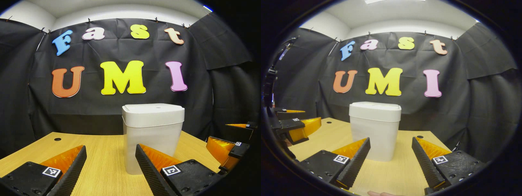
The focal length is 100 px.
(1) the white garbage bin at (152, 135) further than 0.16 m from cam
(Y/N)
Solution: Y
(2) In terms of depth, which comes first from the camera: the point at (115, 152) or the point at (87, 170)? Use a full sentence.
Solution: In this photo, of the point at (115, 152) and the point at (87, 170), the one closer to the camera is the point at (87, 170).
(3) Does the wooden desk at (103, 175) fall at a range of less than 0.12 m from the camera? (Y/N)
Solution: N
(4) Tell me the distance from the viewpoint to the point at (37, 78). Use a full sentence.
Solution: From the lens, the point at (37, 78) is about 0.597 m away.
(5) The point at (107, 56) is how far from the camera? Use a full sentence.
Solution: The point at (107, 56) lies at roughly 0.768 m from the camera.
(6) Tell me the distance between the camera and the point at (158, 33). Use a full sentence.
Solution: From where the picture was taken, the point at (158, 33) is about 0.814 m away.
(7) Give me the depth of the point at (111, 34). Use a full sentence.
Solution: By my estimate, the point at (111, 34) is 0.795 m from the camera.
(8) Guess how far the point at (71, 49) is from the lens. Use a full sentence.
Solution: The range from the camera to the point at (71, 49) is 0.704 m.
